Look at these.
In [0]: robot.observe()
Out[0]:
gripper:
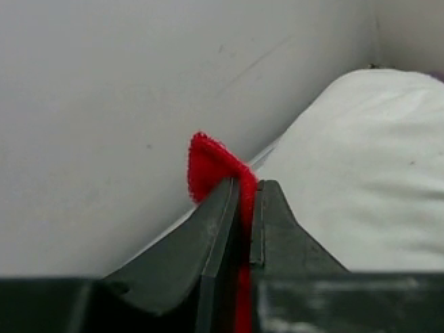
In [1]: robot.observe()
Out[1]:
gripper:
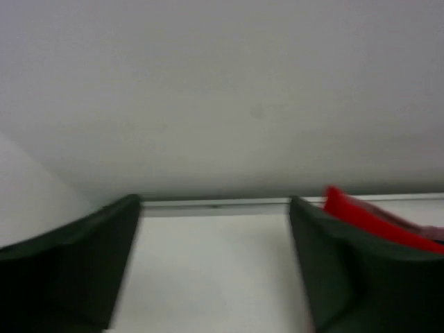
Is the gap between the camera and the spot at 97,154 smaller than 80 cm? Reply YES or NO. YES
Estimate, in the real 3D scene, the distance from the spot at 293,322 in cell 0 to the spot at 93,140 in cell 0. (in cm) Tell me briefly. Roughly 71.2 cm in a straight line.
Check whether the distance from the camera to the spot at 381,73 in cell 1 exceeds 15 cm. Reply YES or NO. YES
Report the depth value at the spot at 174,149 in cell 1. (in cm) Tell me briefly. Depth: 41.2 cm.
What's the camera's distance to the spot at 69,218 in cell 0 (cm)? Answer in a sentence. It's about 76.7 cm away.
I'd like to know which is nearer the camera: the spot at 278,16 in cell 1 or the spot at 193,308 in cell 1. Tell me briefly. Closer: the spot at 278,16 in cell 1
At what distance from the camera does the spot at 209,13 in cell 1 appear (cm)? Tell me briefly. 22.7 cm.
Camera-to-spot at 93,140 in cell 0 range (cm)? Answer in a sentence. It's about 72.4 cm away.
